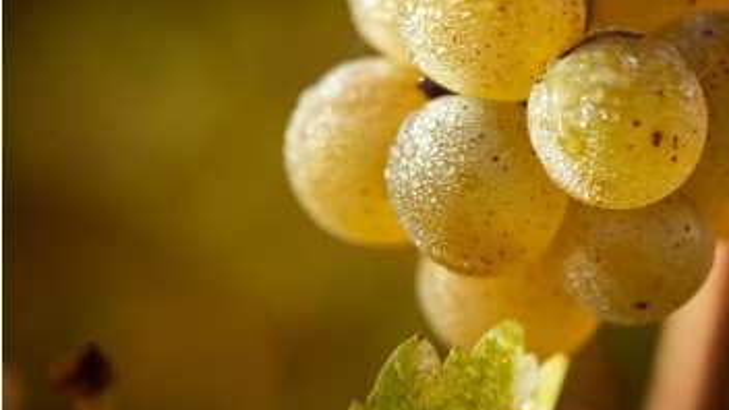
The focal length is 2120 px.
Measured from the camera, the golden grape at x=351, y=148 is 16.8 cm away.
